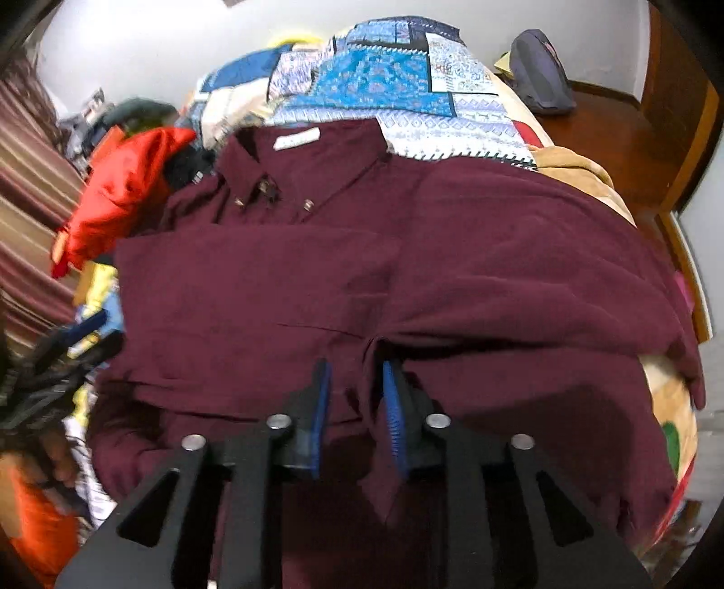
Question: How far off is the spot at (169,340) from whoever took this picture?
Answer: Approximately 7.9 in

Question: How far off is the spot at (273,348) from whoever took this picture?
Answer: Approximately 7.1 in

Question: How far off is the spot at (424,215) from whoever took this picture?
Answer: Approximately 7.3 in

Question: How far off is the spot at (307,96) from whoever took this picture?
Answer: Approximately 13.7 in

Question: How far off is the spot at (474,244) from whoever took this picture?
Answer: Approximately 6.2 in

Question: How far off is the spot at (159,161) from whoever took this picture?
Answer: Approximately 11.6 in

